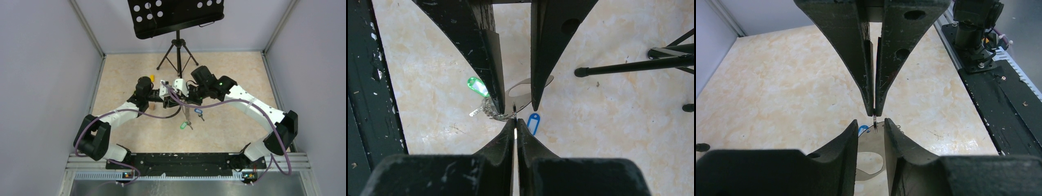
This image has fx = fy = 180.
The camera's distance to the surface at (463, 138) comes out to 337 millimetres.
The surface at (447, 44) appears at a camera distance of 307 millimetres.
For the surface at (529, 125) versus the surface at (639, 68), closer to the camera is the surface at (639, 68).
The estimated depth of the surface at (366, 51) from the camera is 290 millimetres.
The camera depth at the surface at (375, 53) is 293 millimetres.
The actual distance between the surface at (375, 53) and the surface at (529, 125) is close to 294 millimetres.
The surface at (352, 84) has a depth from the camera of 294 millimetres.
